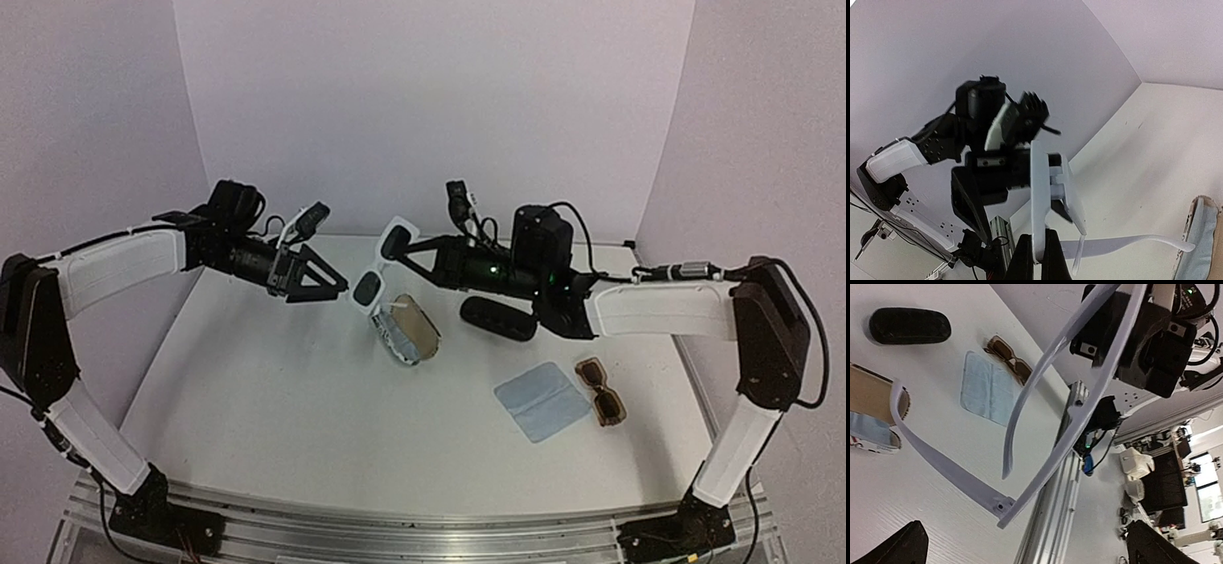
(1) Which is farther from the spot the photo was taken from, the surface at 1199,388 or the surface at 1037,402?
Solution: Farther: the surface at 1037,402
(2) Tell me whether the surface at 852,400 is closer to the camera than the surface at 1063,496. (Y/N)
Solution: Y.
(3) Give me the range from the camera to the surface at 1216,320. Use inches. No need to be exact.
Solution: 21 inches.
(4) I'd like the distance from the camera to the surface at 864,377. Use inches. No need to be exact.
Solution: About 9 inches from the camera.
